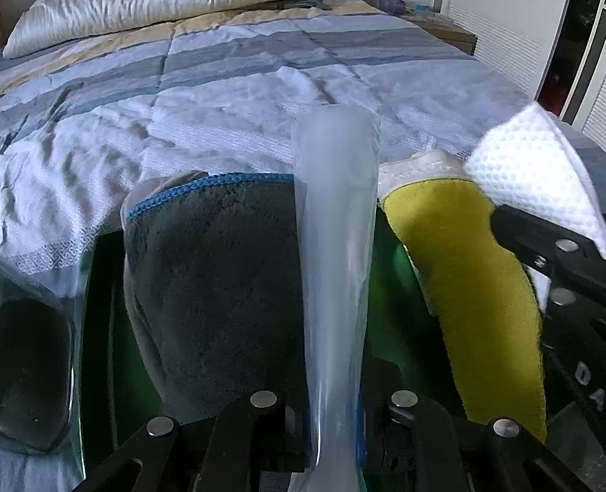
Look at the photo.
**From this vantage point, how far off is the surface at (182, 9)? Give it in cm.**
Its depth is about 79.0 centimetres.

**How far from the camera would you say the surface at (189, 375) is? Give it in cm.**
The depth is 11.5 centimetres.

**Less than 5 centimetres between the lens and the surface at (540, 410)? Reply YES or NO.**
NO

**What's the depth to the surface at (239, 145)? Give it in cm.**
33.3 centimetres.

**Which is the more faraway one, the surface at (321, 257) or the surface at (483, 105)?**
The surface at (483, 105) is farther.

**How far does the surface at (145, 73) lie from the point of view of this shot? Give it in cm.**
Estimated at 53.9 centimetres.

**If I drew a straight line from the surface at (145, 73) to the surface at (182, 9), how long would it be? Give it in cm.**
About 46.2 centimetres, straight-line.

